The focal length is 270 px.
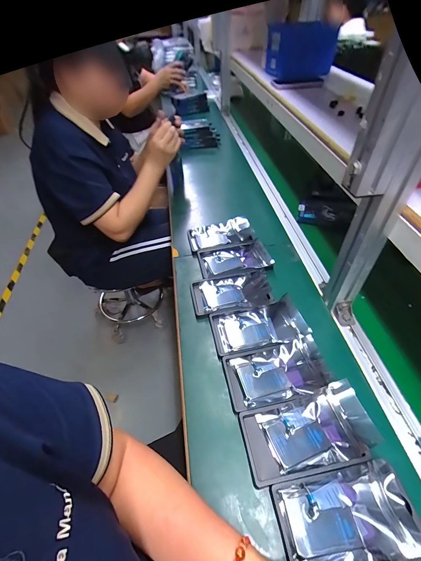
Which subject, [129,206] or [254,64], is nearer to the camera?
[129,206]

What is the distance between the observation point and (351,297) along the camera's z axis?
50.0 cm

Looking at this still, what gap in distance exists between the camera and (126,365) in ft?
4.14

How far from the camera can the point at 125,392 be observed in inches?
48.50

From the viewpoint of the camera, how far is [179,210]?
0.80m

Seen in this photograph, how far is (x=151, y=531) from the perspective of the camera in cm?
28.3

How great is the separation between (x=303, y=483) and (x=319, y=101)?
944 mm

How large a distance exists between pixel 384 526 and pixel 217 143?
1132 mm

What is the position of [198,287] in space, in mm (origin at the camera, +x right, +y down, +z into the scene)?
(-25, 15, 576)

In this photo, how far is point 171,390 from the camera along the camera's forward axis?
1232mm

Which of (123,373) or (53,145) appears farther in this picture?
(123,373)

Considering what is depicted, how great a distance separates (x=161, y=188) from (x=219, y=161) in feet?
1.74

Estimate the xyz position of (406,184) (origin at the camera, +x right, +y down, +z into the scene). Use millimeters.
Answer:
(250, -123, 344)

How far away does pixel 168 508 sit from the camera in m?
0.30

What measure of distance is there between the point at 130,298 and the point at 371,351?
111.7cm

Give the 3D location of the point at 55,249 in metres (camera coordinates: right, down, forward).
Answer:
(-0.541, -0.109, 0.944)

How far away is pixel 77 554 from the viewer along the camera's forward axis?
19.0 cm

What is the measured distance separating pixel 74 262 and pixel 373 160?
93.5 cm

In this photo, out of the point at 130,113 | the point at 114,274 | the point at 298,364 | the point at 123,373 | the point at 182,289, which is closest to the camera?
the point at 298,364

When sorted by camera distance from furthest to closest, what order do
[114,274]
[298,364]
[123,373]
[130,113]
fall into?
1. [130,113]
2. [123,373]
3. [114,274]
4. [298,364]

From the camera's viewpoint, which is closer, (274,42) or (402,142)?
(402,142)

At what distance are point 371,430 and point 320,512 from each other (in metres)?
0.12

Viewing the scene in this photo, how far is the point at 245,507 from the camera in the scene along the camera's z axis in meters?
0.34
